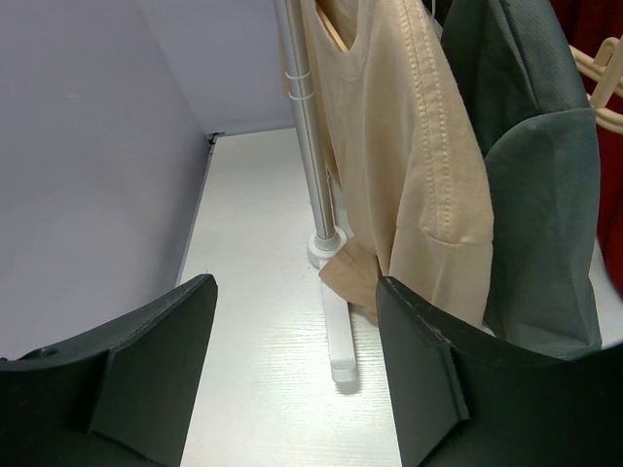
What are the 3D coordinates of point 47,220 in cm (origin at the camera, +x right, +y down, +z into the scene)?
(-26.9, -2.0, 38.9)

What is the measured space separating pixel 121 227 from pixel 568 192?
486mm

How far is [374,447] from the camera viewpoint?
39.1 cm

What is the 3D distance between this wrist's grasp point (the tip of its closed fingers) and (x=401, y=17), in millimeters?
122

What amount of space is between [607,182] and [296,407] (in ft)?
1.439

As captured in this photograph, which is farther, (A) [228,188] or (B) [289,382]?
(A) [228,188]

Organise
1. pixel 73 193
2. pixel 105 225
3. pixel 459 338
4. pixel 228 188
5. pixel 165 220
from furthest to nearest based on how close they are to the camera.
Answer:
1. pixel 228 188
2. pixel 165 220
3. pixel 105 225
4. pixel 73 193
5. pixel 459 338

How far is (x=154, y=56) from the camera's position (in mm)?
613

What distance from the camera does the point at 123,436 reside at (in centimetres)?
7.8

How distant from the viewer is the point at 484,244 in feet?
0.602

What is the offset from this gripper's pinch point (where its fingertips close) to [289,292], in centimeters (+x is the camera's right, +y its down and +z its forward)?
(-1.9, 5.4, 36.7)

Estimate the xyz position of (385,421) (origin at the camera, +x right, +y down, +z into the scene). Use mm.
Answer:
(80, 187, 388)

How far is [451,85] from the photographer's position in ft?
0.537

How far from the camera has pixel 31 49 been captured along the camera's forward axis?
0.391 metres

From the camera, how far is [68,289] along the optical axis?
0.406 meters

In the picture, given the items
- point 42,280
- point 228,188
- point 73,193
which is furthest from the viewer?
point 228,188

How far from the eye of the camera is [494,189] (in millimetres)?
226

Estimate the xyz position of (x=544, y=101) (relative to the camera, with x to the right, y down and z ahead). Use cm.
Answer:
(11.8, -6.9, 18.7)

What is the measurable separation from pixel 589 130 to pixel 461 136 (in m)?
0.064

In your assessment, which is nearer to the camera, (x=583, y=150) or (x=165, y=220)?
(x=583, y=150)

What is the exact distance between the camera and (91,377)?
6.7cm

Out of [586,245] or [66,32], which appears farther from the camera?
[66,32]

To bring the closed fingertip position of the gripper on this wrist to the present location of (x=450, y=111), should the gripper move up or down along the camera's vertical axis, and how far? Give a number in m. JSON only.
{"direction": "up", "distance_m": 0.072}

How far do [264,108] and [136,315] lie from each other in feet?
2.204

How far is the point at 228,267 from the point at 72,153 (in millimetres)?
245

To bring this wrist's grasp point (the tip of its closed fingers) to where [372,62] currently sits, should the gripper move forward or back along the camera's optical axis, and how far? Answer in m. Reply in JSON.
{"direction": "forward", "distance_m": 0.041}

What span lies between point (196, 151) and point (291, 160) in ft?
0.643
